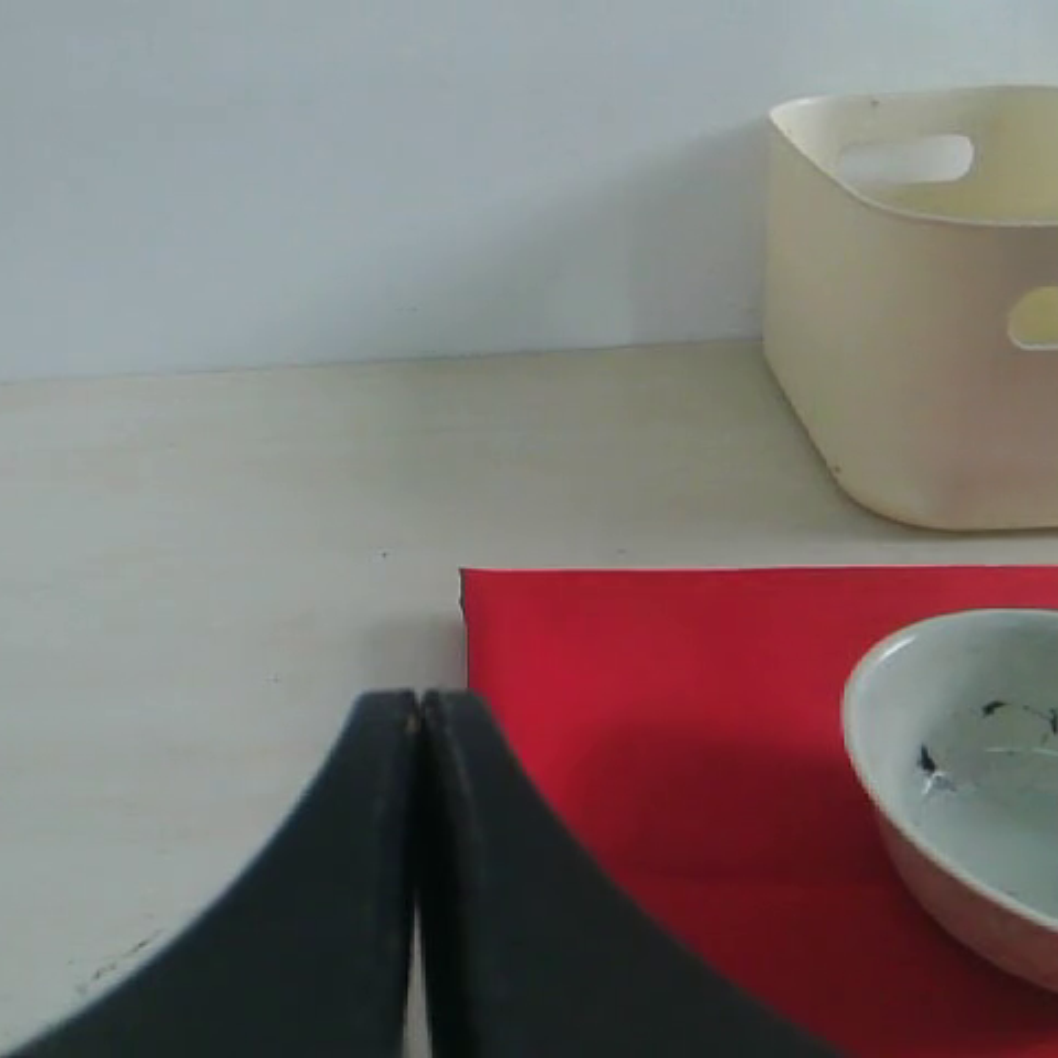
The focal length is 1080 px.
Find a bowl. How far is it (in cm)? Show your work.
Location: (1006, 772)
Opposite edges: (984, 609), (984, 957)
Span in pixels = 957 - 609 = 348 px
Actual span: about 10.3 cm
Distance from the camera = focal length * actual span / span in pixels = 1080 * 10.3 / 348 = 32.0 cm
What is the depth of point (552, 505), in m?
0.533
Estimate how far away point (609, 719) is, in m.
0.387
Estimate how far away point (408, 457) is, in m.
0.590
